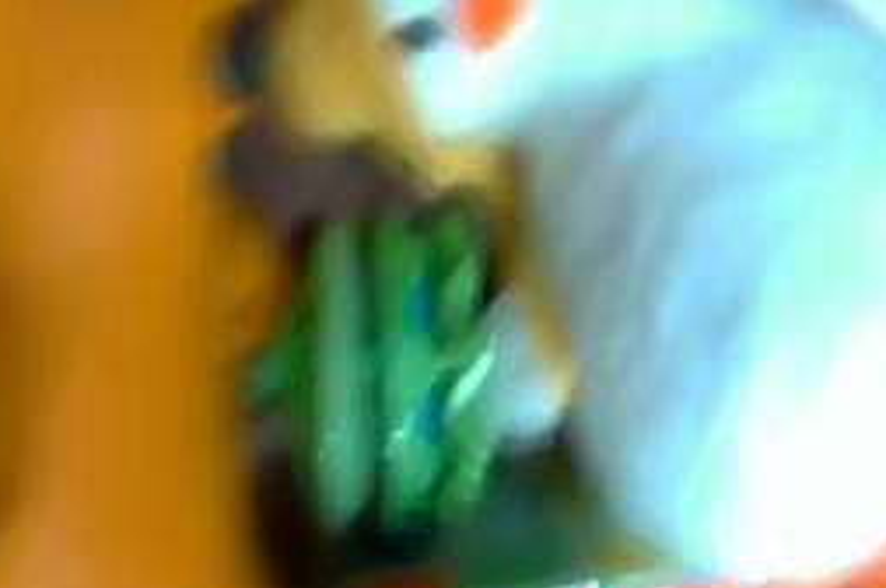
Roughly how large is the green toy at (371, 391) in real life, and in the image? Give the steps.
Physical span ≈ 4.8 cm
Edges: (365, 218), (377, 519)
Apparent span = √((377 - 365)² + (519 - 218)²) = 301 px
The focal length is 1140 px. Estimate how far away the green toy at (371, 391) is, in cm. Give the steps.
Depth = focal length · physical span / apparent span = 1140 · 4.8 / 301 = 18.2 cm
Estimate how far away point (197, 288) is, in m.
0.17
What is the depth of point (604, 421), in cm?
16.0
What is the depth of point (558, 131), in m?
0.16
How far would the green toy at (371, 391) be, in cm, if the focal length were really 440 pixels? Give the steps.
Depth = focal length · physical span / apparent span = 440 · 4.8 / 301 = 7.0 cm
